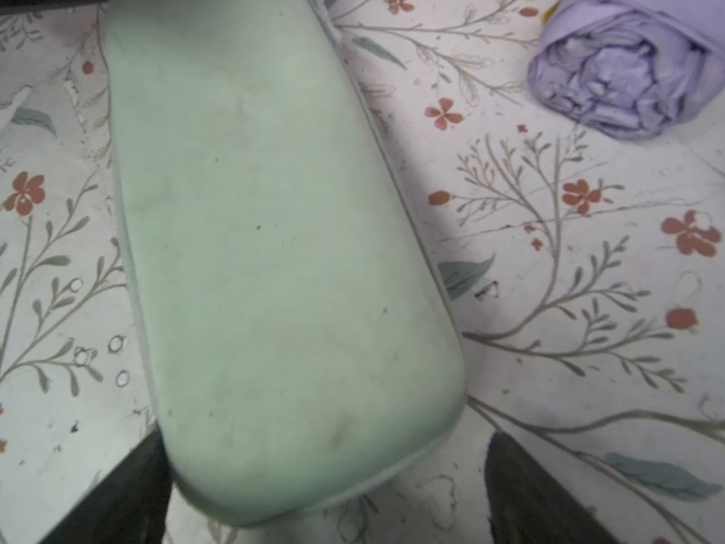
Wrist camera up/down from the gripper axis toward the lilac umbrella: up
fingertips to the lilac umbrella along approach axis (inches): 3
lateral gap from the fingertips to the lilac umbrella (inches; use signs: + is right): 4
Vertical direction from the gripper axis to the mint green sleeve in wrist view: up
